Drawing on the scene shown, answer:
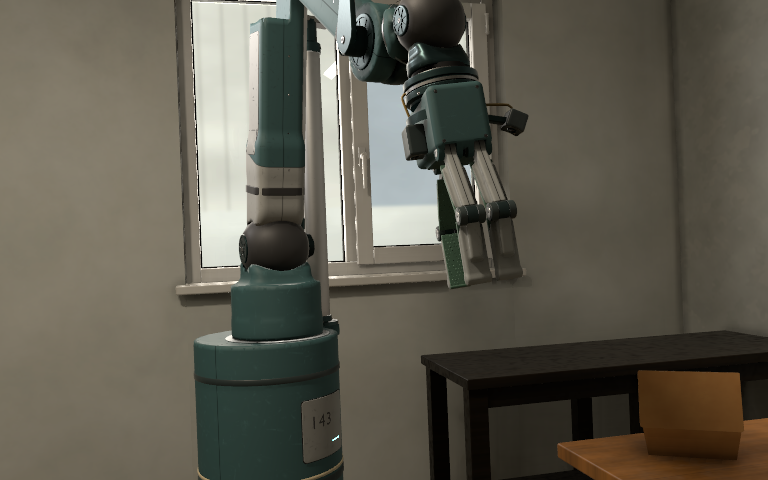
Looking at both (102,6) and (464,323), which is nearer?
(102,6)

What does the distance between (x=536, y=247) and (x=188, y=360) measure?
4.413 ft

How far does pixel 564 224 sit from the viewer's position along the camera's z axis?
2664 millimetres

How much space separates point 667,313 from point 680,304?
0.231 feet

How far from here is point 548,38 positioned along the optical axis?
2.656 metres

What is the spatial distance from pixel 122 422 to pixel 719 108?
2398mm

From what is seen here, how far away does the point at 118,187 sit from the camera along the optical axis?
227.7 centimetres

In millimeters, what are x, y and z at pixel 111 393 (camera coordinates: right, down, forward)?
(-903, 508, 2265)

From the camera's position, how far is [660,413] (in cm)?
115.8

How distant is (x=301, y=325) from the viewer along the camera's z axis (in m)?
1.314

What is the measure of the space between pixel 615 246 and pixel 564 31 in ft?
2.850

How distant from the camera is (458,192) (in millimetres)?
720

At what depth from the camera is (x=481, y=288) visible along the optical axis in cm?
257.9

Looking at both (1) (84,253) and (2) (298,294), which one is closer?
(2) (298,294)

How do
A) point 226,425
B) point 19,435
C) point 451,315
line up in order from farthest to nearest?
point 451,315
point 19,435
point 226,425

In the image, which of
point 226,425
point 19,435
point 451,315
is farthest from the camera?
point 451,315

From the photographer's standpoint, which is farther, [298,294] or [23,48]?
[23,48]

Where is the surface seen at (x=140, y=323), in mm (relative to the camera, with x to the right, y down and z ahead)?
(-815, 279, 2289)

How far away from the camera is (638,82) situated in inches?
108.20

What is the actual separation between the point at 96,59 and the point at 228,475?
5.193ft

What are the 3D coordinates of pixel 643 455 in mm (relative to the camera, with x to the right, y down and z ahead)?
(443, 368, 1166)

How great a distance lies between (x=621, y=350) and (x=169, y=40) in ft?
5.968

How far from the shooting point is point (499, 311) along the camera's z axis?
8.515ft
